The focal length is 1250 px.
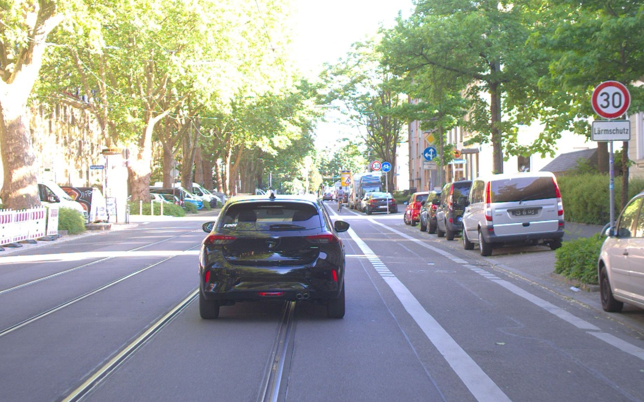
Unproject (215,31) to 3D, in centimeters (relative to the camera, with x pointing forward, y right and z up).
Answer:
(7199, -615, 972)

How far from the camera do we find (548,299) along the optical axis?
60.6 feet

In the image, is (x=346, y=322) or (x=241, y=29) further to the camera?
(x=241, y=29)

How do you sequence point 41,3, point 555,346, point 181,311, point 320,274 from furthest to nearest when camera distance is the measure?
point 41,3 → point 181,311 → point 320,274 → point 555,346

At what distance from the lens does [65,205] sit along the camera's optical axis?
43.5 meters

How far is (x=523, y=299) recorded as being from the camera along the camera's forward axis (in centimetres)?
1827

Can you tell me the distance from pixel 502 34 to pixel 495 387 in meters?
25.4

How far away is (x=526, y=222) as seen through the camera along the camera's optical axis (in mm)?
28290

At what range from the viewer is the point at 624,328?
14.9 metres

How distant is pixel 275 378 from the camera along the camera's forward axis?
10.1 m

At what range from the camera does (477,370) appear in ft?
35.8

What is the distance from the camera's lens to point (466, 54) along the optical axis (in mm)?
35656

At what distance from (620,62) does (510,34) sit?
42.0 feet

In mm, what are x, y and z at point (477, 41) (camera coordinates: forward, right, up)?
(32812, 4098, 4161)

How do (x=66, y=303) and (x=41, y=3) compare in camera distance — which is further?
(x=41, y=3)

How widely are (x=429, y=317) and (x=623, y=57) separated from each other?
6.58 metres

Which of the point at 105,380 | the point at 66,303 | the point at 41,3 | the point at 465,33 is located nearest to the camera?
the point at 105,380

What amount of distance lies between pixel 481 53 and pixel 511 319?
61.3 ft

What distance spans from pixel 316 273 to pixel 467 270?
1131 centimetres

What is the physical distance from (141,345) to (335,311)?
264 centimetres

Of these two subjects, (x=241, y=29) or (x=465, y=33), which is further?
(x=241, y=29)

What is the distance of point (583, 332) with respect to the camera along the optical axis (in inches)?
559

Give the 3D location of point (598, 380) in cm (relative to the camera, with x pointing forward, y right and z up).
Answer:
(1050, 233, -151)
